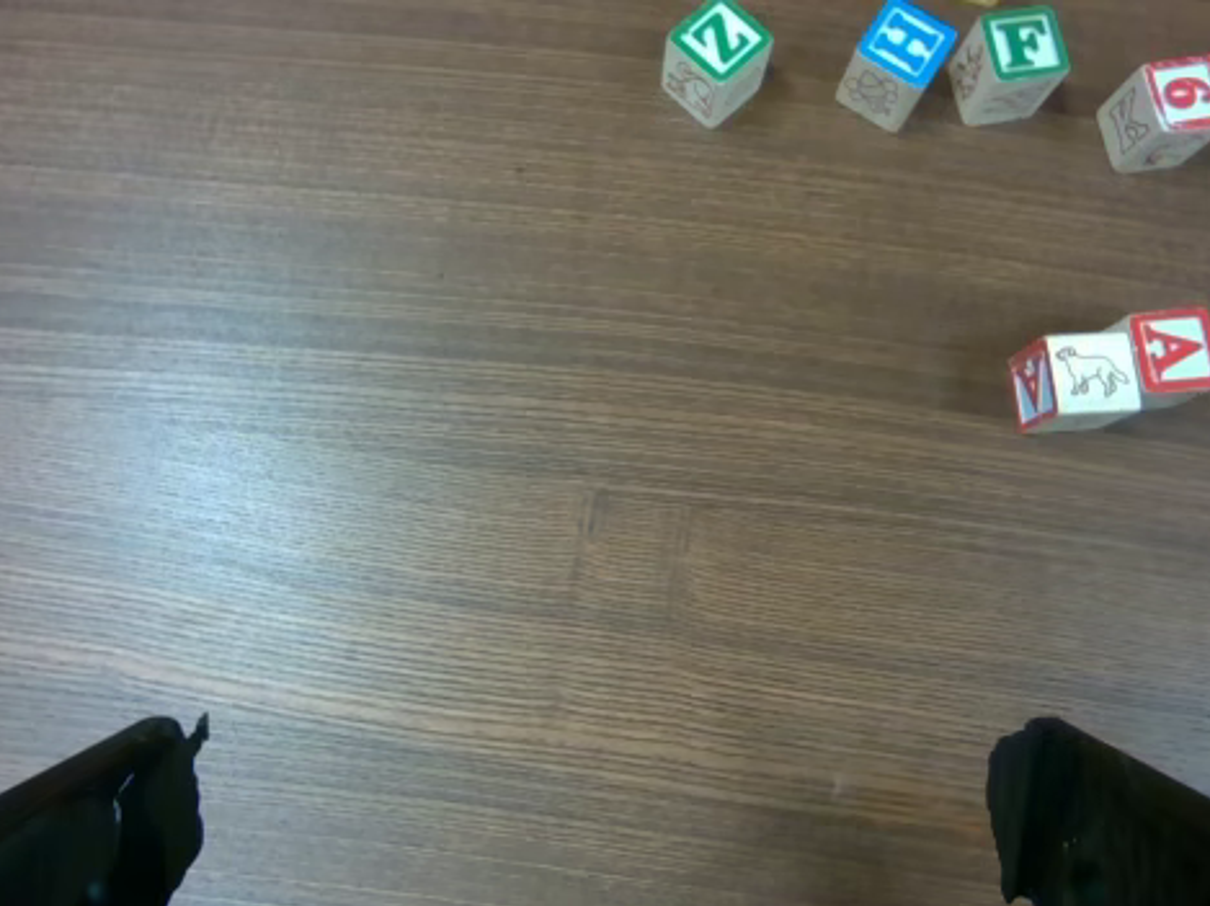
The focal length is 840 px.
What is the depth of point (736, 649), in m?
0.301
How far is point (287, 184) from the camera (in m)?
0.337
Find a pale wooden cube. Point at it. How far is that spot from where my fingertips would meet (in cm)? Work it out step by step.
Where the fingertips would meet: at (604, 763), depth ~ 9.5 cm
Pale wooden cube: at (1077, 391), depth ~ 28.9 cm
Forward = object depth - fingertip depth = 28.9 - 9.5 = 19.4 cm
Right of the fingertips ~ 16.2 cm
Down from the fingertips ~ -6.0 cm
Straight-line distance = sqrt(forward**2 + right**2 + down**2) = sqrt(19.4**2 + 16.2**2 + (-6.0)**2) = 26.0 cm
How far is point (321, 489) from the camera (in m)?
0.313
